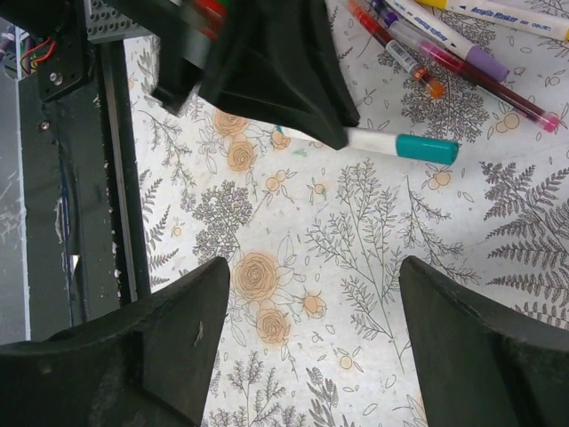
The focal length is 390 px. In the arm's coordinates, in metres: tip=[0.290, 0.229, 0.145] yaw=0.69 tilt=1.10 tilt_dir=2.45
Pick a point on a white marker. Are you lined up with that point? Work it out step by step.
White marker: at (548, 26)
Where the gripper would land if it went straight down: (383, 277)
Gap right in the image ≈ 0.121 m
Gap up in the image ≈ 0.166 m
Image right, in the arm's axes = (cos(yaw), sin(yaw)) = (cos(0.69), sin(0.69)) = (0.771, 0.637)
Image up, in the arm's axes = (-sin(yaw), cos(yaw)) = (-0.637, 0.771)
Move = gap right × image right + gap up × image up = 0.121 × (0.771, 0.637) + 0.166 × (-0.637, 0.771) = (-0.012, 0.205) m
Goal = tip + move = (0.290, 0.229) + (-0.012, 0.205) = (0.278, 0.434) m
Distance to move = √((-0.012)² + 0.205²) = 0.205 m
Lined up (within 0.02 m)? 0.205 ≥ 0.02, so no
